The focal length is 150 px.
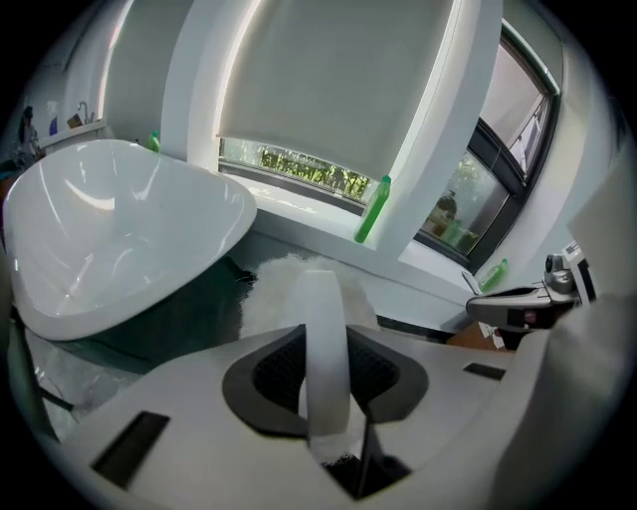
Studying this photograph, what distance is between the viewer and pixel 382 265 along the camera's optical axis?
0.523m

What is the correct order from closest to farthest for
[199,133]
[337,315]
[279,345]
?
[279,345]
[337,315]
[199,133]

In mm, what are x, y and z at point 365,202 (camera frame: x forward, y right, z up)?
(730, 239, 260)

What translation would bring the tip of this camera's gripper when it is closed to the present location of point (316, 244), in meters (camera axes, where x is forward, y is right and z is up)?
(0.409, -0.019, 0.084)

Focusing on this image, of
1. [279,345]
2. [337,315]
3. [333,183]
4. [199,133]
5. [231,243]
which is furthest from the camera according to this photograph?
[333,183]

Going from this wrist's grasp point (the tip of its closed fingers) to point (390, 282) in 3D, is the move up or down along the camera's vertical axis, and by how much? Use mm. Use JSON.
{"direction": "down", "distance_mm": 65}

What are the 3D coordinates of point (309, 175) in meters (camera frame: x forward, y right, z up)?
(0.732, -0.052, 0.405)

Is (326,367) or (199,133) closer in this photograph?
(326,367)

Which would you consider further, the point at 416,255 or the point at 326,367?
the point at 416,255

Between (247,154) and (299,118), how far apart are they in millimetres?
408

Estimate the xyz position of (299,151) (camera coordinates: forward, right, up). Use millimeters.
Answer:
(510, -77, 389)

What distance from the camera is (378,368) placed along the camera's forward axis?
0.213 feet

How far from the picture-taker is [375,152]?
471mm

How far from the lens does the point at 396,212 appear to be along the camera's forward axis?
422 mm

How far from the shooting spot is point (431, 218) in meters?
0.922

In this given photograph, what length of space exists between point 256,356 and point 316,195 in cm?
70.8

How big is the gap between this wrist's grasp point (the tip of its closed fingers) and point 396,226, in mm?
424

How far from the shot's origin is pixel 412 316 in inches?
26.58

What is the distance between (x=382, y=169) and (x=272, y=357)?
2.056 ft

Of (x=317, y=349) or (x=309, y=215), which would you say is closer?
(x=317, y=349)

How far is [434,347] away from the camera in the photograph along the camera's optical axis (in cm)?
6.1

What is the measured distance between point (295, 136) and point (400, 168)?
402mm

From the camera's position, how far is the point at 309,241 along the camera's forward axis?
51.6cm

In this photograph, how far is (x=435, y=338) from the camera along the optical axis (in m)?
0.772

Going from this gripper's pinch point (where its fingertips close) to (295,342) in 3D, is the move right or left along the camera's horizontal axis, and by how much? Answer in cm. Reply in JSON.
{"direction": "left", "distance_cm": 2.3}

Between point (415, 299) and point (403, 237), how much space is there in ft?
1.137

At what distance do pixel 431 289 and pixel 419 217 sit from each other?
1.159 feet
